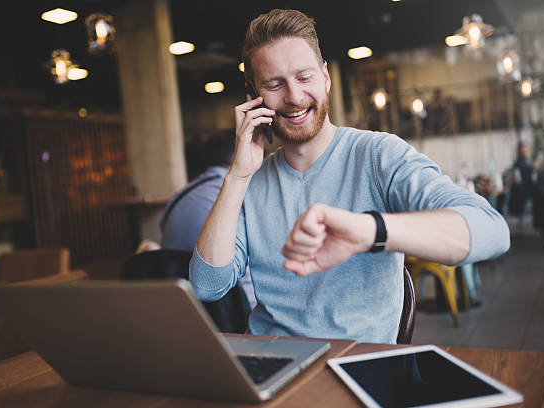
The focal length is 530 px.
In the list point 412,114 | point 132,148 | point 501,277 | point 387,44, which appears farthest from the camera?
point 412,114

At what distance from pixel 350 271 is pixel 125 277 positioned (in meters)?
0.91

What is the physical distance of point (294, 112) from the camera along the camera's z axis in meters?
1.42

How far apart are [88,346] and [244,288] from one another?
1.32 m

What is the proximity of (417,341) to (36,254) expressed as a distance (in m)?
2.57

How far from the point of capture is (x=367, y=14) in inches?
338

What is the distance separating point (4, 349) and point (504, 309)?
12.3ft

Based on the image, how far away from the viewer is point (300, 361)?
2.74 ft

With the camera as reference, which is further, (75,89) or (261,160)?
(75,89)

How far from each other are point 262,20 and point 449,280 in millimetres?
3110

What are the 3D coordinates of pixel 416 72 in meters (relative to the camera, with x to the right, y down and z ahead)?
(3.59, -3.27, 13.19)

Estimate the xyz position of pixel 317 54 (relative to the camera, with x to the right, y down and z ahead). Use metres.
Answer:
(0.12, -0.41, 1.44)

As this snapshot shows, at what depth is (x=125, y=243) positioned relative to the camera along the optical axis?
11.1m

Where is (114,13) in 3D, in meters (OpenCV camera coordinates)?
(-2.13, -2.58, 7.12)

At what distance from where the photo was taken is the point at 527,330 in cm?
372

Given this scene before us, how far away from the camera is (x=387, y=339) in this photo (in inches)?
51.5

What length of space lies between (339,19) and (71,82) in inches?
211

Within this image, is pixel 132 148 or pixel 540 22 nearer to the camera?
pixel 132 148

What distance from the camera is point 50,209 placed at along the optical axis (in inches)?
378

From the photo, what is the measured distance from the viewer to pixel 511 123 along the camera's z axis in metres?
12.1

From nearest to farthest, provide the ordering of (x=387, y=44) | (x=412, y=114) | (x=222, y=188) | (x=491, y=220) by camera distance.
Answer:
(x=491, y=220) → (x=222, y=188) → (x=387, y=44) → (x=412, y=114)

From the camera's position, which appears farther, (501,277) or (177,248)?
(501,277)

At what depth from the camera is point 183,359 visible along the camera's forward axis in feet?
2.31
